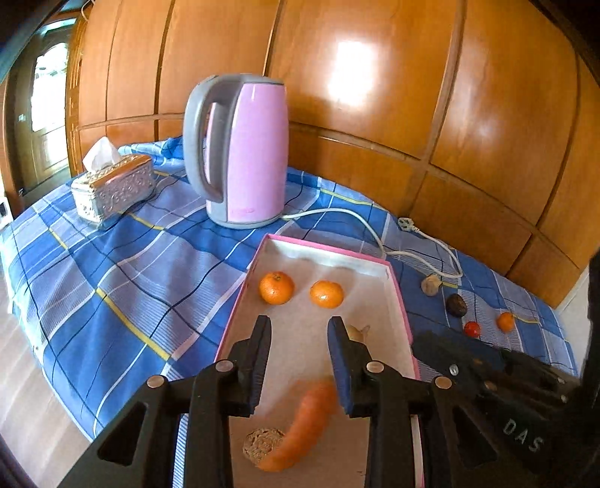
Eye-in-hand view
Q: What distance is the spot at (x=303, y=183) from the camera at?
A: 50.3 cm.
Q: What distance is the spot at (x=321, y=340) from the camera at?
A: 23.6 cm.
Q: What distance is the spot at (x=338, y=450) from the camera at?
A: 14.6 cm.
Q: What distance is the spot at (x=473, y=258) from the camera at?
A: 44.7 cm.
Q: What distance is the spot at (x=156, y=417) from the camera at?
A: 4.7 cm.
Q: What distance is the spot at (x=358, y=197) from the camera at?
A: 49.4 cm.
